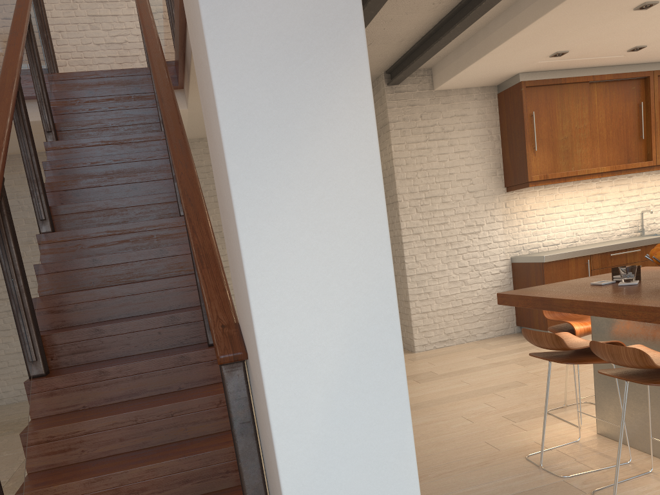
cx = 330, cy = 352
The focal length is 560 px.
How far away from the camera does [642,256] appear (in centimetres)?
636

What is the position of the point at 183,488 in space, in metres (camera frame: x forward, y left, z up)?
(2.49, 0.65, -0.60)

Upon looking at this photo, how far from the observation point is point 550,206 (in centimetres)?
664

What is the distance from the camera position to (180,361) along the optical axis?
2.90 metres

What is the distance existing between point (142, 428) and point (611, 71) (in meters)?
6.25

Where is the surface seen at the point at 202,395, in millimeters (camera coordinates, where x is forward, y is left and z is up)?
(2747, 622, -211)

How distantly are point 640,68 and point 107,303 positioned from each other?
6.25 metres

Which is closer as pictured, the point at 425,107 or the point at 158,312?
the point at 158,312

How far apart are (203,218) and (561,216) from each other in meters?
5.46

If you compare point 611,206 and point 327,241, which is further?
point 611,206

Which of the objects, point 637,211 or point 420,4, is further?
point 637,211

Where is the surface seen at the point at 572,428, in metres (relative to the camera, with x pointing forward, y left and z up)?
(3.58, -1.54, -0.49)

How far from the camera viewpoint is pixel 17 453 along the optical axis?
2297 millimetres

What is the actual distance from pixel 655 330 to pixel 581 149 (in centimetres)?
405

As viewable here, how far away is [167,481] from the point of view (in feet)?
8.11

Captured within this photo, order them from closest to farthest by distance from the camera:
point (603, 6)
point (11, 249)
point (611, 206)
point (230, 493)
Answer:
point (230, 493)
point (11, 249)
point (603, 6)
point (611, 206)

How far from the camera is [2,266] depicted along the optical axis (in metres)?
2.56

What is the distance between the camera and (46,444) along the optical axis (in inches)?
100

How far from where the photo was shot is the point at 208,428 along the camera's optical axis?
8.97ft

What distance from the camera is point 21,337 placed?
8.70 ft

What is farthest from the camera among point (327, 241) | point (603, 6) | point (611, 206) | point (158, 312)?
point (611, 206)

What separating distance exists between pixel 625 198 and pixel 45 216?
6444 millimetres

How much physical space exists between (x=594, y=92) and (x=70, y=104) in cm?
536
